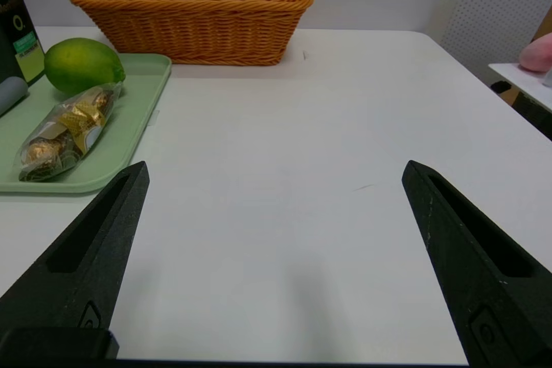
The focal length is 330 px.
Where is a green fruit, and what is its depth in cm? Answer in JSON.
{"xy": [83, 65], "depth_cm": 32.6}
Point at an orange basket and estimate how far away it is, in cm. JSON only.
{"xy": [216, 32], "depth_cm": 41.2}
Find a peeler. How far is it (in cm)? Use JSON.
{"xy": [10, 91], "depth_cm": 35.6}
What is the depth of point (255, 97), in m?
0.387
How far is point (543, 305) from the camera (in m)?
0.070
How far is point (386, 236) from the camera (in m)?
0.228
